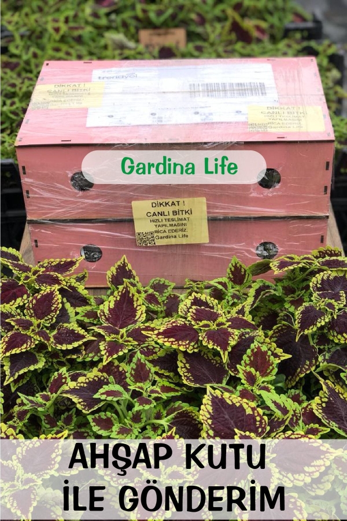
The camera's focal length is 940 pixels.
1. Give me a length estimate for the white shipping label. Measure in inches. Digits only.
7.6
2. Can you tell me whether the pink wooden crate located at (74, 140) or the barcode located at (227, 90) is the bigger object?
pink wooden crate
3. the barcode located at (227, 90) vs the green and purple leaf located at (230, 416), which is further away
barcode
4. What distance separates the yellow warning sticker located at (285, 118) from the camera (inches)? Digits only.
36.7
